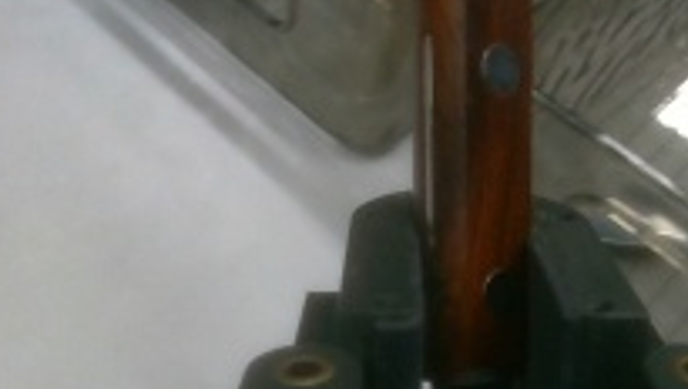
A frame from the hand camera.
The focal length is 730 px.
In terms of distance to the camera, which is greater: the spot at pixel column 169, row 330 or the wooden-handled fork located at column 471, row 55? -> the spot at pixel column 169, row 330
What is the depth value of the spot at pixel column 15, row 68? -> 24.8 cm
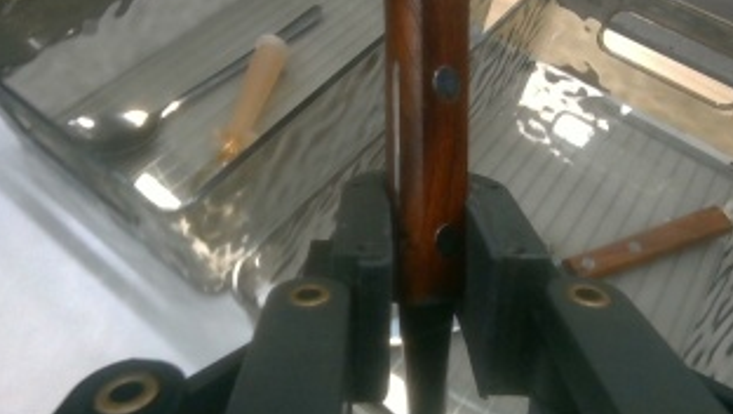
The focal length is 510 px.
In terms of distance to the camera, which is greater: the pale wooden handle located at column 252, row 92 or the dark reddish-brown knife handle located at column 426, row 74? -> the pale wooden handle
What is the depth value of the spot at pixel column 557, row 196? -> 27.9 cm
